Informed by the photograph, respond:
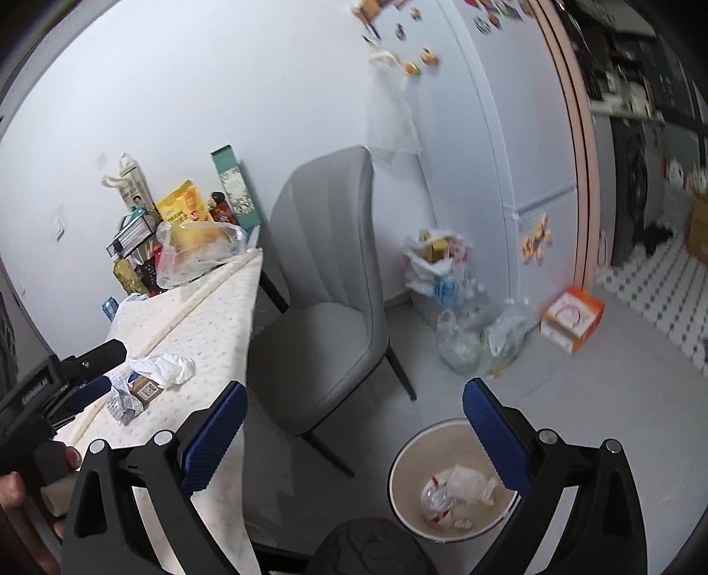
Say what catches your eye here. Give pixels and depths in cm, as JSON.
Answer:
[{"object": "grey chair", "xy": [328, 301], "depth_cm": 92.3}, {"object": "orange box", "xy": [573, 319], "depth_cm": 82.2}, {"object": "fridge", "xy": [500, 155], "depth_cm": 61.7}]

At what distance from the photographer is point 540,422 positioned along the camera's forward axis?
70.0cm

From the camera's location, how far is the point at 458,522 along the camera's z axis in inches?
16.98

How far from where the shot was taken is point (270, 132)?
88.7 cm

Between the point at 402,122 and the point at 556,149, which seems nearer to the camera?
the point at 556,149

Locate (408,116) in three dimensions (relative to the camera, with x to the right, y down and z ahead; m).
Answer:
(0.206, -0.709, 0.836)

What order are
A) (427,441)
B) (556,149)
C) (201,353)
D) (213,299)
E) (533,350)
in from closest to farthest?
(201,353), (427,441), (213,299), (556,149), (533,350)

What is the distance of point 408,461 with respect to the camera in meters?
0.464

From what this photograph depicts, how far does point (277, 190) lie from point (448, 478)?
3.757 ft

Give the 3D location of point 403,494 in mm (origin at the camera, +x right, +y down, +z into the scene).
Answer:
(100, 384, 442)

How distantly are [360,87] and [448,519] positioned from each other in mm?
1467

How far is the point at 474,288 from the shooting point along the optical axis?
1.030 meters

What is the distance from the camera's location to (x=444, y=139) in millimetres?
808

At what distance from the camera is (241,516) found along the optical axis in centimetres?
18.0

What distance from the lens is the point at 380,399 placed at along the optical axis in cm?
104.3

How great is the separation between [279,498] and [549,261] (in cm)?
135.2

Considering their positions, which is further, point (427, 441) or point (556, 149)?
point (556, 149)

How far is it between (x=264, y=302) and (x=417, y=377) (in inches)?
30.24
